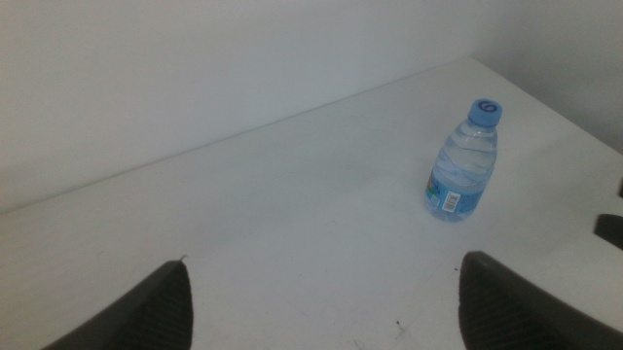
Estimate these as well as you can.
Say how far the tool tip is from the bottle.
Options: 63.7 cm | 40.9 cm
40.9 cm
